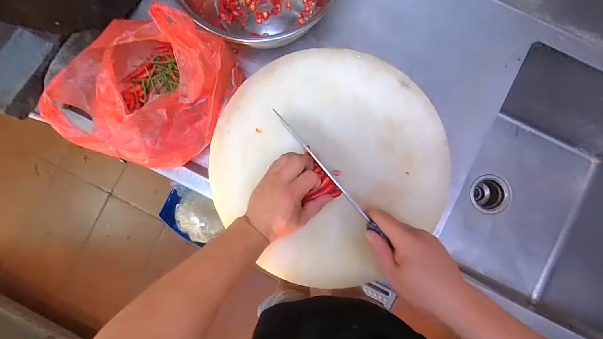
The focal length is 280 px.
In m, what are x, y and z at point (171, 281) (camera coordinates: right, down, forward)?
(-0.141, 0.121, 0.301)

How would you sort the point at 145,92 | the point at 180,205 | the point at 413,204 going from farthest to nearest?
the point at 180,205
the point at 145,92
the point at 413,204

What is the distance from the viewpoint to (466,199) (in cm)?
79.4

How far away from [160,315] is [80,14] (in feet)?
1.541

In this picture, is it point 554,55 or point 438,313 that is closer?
point 438,313

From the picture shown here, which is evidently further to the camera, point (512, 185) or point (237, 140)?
point (512, 185)

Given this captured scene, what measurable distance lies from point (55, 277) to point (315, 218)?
1663mm

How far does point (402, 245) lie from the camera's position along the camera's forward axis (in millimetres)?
329

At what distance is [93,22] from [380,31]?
0.507 meters

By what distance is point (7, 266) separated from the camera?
1.364 metres

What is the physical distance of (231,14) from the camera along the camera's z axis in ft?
1.692

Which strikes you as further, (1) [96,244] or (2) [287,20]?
(1) [96,244]

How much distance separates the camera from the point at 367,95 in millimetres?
463

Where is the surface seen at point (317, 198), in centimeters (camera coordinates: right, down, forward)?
(2.5, 4.4, 42.8)

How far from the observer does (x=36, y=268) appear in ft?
4.520

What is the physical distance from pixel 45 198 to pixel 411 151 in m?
1.723

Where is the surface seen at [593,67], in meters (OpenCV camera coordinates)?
(0.562, -0.197, 0.533)

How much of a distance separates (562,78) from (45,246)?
209.6cm

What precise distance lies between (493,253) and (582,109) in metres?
0.425

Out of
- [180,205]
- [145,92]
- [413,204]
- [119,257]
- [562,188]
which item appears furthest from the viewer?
[119,257]

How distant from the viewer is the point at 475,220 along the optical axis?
0.799m

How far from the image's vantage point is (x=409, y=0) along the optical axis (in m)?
0.526

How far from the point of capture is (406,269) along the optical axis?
0.314 meters
